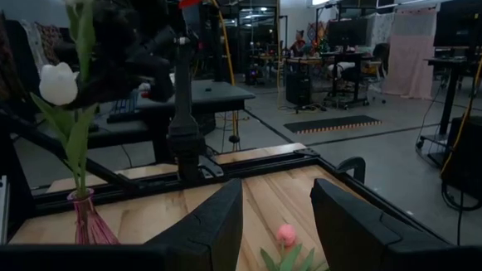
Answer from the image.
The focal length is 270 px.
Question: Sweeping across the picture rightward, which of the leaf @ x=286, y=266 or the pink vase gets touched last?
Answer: the leaf

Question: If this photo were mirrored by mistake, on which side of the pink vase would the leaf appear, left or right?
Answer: left

